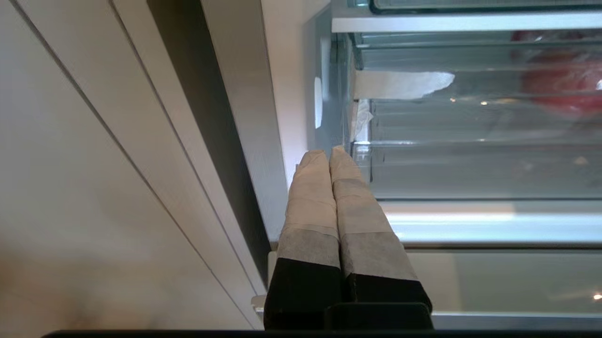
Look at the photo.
What's the depth of the point at (493, 316) in this frame? Tell me briefly. I'd say 271 millimetres.
Estimate the distance between the camera and the point at (534, 319). Tell me briefly. I'd estimate 270 millimetres.
I want to know how far the point at (534, 319) is from the point at (493, 316). Tell me briefly. Around 37 millimetres.
